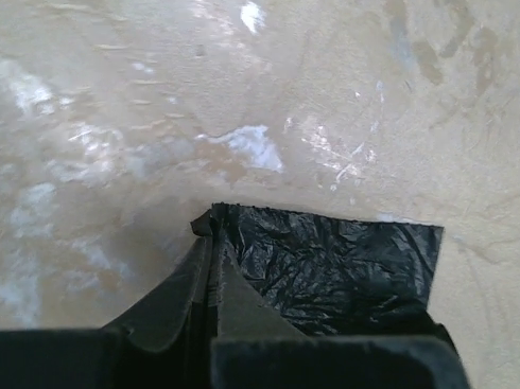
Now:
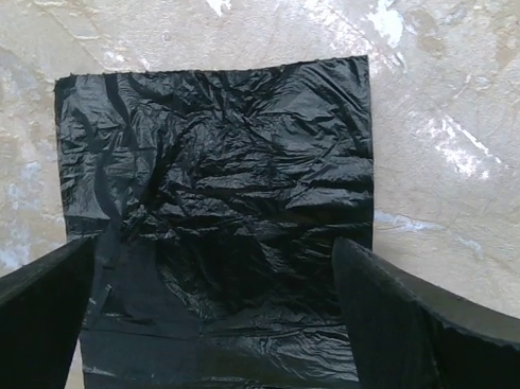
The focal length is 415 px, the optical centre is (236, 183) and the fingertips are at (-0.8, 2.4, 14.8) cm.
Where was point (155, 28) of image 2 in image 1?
[188, 42]
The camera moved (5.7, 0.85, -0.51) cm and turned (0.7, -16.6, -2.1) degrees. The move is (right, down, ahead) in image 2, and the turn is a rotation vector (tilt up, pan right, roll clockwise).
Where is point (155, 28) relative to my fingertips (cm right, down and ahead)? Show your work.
In image 1: (188, 42)
Lens distortion: small
Corrected for the turn = (188, 42) rotated by (-0.7, 16.6, 2.1) degrees = (314, 47)
Disparity in x = 314 - 155 = 159 px
Pixels from centre = 314 - 236 = 78 px
Depth = (focal length * move right - pixels from centre * move ahead) / disparity = (415 * 5.7 - 78 * (-0.51)) / 159 = (2365.5 - (-39.78)) / 159 = 2405.28 / 159 = 15.1 cm
Right of the camera = (x - centre x) * depth / focal length = (155 - 236) * 15.1 / 415 = -2.9 cm
Down from the camera = (y - centre y) * depth / focal length = (28 - 183) * 15.1 / 415 = -5.6 cm
From the fingertips = (right, down, depth) - fingertips = (-2.9, -5.6, 15.1) - (-0.8, 2.4, 14.8) = (-2.1, -8.0, 0.3) cm
Between the fingers? no
